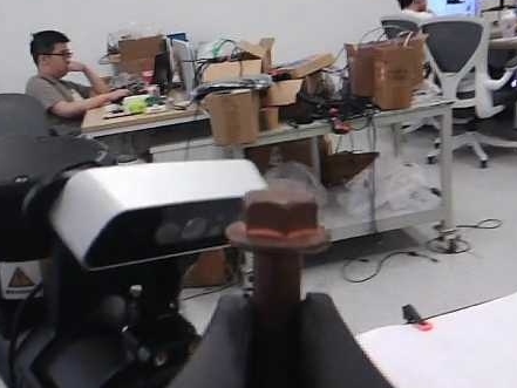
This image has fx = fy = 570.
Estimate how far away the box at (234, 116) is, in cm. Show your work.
True size ≈ 20.0 cm
Edge pixels: (232, 92), (238, 143)
Apparent size = √((238 - 232)² + (143 - 92)²) = 51 px
Depth = focal length · true size / apparent size = 570 · 20.0 / 51 = 223.5 cm
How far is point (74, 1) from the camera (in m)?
3.766
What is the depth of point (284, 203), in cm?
10.1
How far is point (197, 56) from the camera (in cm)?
324.3
